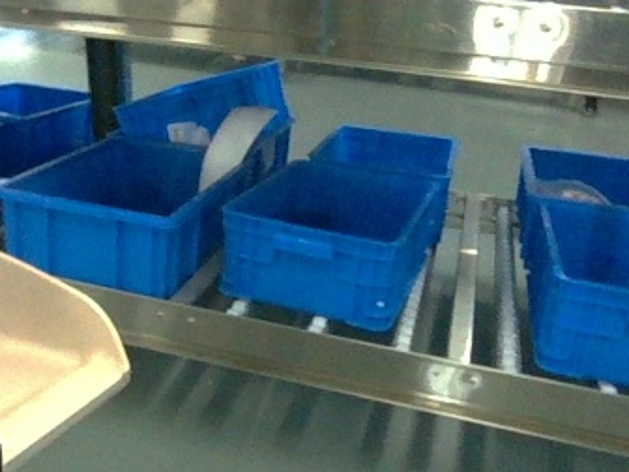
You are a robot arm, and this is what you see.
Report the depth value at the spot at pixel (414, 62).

About 94.4 centimeters.

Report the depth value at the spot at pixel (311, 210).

About 166.9 centimeters.

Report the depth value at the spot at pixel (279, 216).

About 157.8 centimeters.

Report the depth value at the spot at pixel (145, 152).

About 166.0 centimeters.

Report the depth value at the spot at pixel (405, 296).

About 138.3 centimeters.

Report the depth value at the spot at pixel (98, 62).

About 191.1 centimeters.

